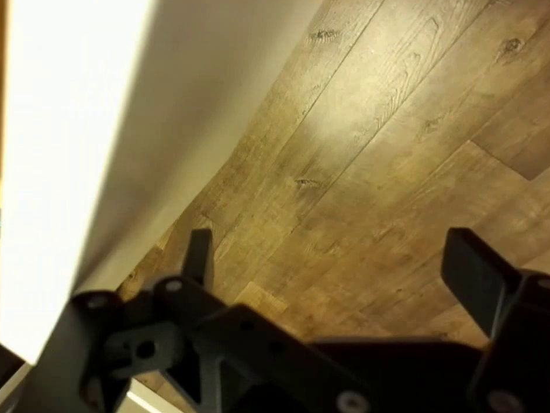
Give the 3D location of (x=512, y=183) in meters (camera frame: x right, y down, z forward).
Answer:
(0.484, -0.046, 0.907)

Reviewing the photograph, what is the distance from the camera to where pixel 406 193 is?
1006 mm

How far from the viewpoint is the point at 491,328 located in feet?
0.444

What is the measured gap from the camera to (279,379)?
0.250ft

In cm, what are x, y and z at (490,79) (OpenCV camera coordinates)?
(39.5, -23.3, 81.4)

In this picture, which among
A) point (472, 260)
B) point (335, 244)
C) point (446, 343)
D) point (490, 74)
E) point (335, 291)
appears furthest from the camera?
point (335, 291)

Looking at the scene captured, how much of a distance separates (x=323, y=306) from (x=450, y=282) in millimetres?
1210

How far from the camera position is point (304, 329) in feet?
4.680

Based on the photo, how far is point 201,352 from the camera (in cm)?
9.4

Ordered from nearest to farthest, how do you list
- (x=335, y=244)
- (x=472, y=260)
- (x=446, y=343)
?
(x=446, y=343)
(x=472, y=260)
(x=335, y=244)

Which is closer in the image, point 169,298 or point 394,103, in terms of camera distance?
point 169,298

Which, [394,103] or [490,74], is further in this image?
[394,103]

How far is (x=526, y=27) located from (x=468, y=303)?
30.69 inches

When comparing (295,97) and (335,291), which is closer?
(295,97)

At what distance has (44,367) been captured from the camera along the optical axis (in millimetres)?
83

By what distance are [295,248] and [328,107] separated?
1.447 ft

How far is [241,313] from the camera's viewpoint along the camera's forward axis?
96 millimetres

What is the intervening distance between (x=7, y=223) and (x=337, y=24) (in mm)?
861

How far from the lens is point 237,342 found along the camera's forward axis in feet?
0.284

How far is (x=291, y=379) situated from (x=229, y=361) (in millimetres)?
16

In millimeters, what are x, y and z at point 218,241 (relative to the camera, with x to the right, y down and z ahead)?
(-175, 108, 1327)

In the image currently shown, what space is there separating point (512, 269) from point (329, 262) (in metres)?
1.098

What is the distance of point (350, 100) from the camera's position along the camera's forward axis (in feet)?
3.048
